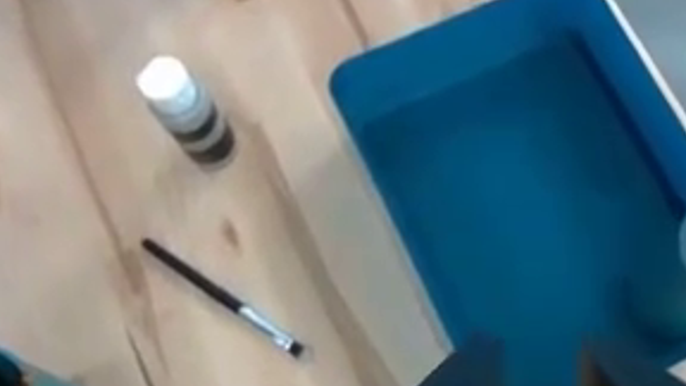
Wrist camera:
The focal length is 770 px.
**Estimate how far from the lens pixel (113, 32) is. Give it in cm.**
Around 60.3 centimeters.

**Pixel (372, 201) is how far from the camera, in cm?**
52.9 centimeters from the camera.

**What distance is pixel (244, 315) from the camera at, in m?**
I'd estimate 0.509 meters.

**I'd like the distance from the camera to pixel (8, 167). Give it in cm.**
Around 57.5 centimeters.

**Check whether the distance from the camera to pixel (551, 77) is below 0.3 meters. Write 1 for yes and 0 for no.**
0

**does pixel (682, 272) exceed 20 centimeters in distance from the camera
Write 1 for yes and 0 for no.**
1

